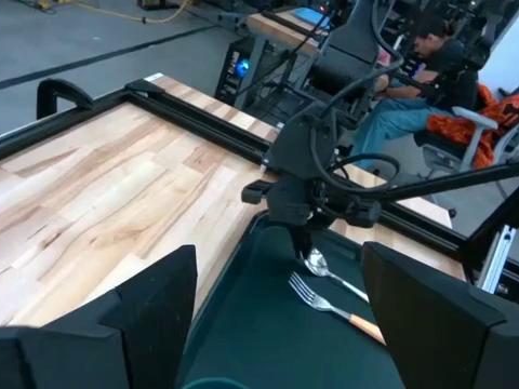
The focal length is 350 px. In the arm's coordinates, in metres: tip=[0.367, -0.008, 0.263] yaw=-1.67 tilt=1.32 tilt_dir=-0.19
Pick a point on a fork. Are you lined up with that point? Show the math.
Fork: pixel (309, 296)
Going straight down, the gripper lands: below the image
Error right in the image ≈ 0.170 m
Error up in the image ≈ 0.226 m
Image right, in the arm's axes = (cos(yaw), sin(yaw)) = (cos(-1.67), sin(-1.67)) = (-0.099, -0.995)
Image up, in the arm's axes = (-sin(yaw), cos(yaw)) = (0.995, -0.099)
Move = error right · image right + error up · image up = 0.170 · (-0.099, -0.995) + 0.226 · (0.995, -0.099) = (0.208, -0.192) m
New position = tip + move = (0.367, -0.008) + (0.208, -0.192) = (0.575, -0.200) m
Length of the move = √(0.208² + (-0.192)²) = 0.283 m
Lined up (within 0.02 m)? 0.283 ≥ 0.02, so no
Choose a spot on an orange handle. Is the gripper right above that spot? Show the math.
Orange handle: pixel (364, 324)
Going straight down, the gripper lands: below the image
Error right in the image ≈ 0.240 m
Error up in the image ≈ 0.193 m
Image right, in the arm's axes = (cos(yaw), sin(yaw)) = (cos(-1.67), sin(-1.67)) = (-0.099, -0.995)
Image up, in the arm's axes = (-sin(yaw), cos(yaw)) = (0.995, -0.099)
Move = error right · image right + error up · image up = 0.240 · (-0.099, -0.995) + 0.193 · (0.995, -0.099) = (0.168, -0.258) m
New position = tip + move = (0.367, -0.008) + (0.168, -0.258) = (0.535, -0.266) m
Length of the move = √(0.168² + (-0.258)²) = 0.308 m
Lined up (within 0.02 m)? 0.308 ≥ 0.02, so no
